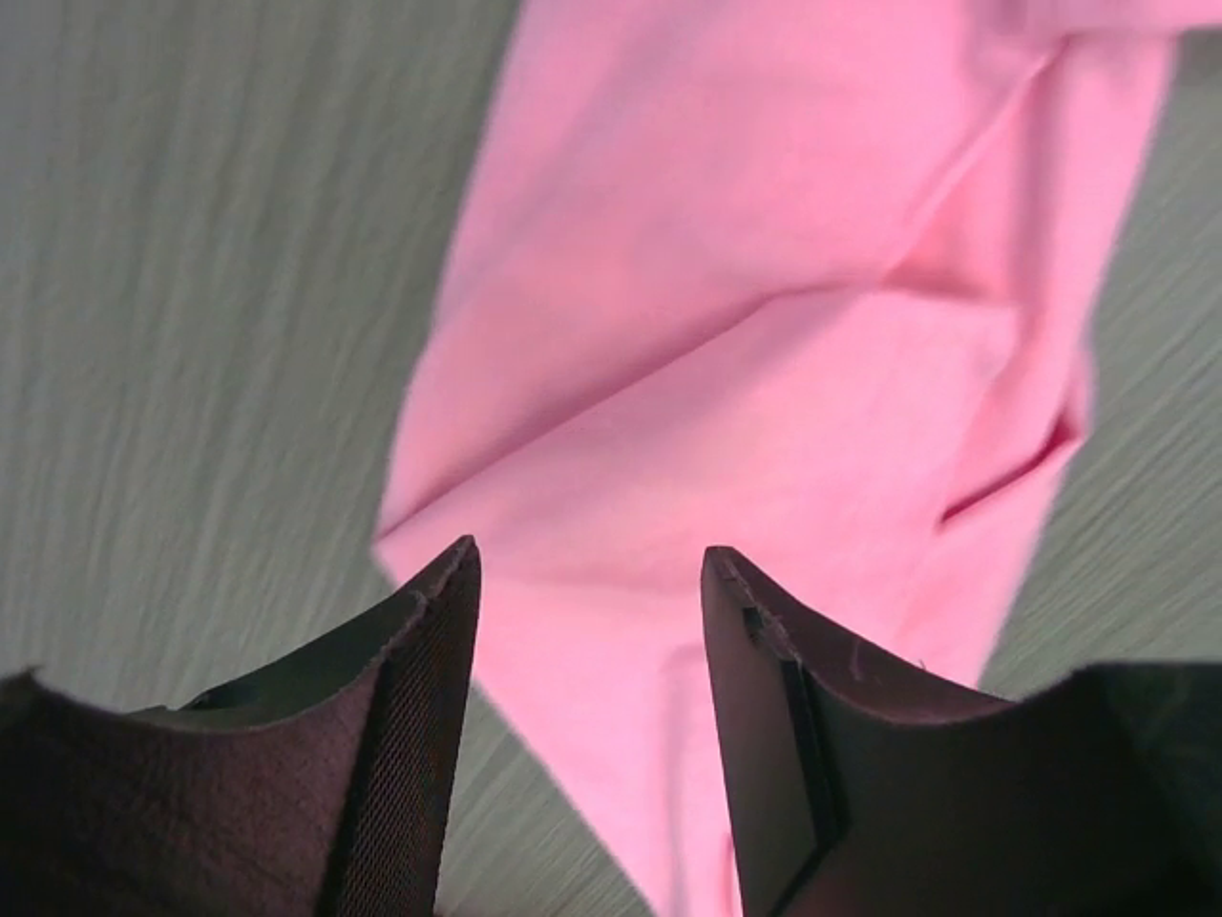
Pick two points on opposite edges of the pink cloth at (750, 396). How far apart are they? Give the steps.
Actual span: about 19.4 cm
Endpoints: (439, 296), (1053, 495)
Span in pixels = sqrt((1053 - 439)^2 + (495 - 296)^2) = 645 px
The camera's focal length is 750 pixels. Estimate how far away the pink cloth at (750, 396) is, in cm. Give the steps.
Distance = focal length * actual span / span in pixels = 750 * 19.4 / 645 = 22.6 cm
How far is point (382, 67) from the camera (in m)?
0.20
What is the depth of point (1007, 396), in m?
0.21
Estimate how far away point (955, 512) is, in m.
0.23
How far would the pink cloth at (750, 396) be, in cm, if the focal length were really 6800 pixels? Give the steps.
Distance = focal length * actual span / span in pixels = 6800 * 19.4 / 645 = 204.5 cm
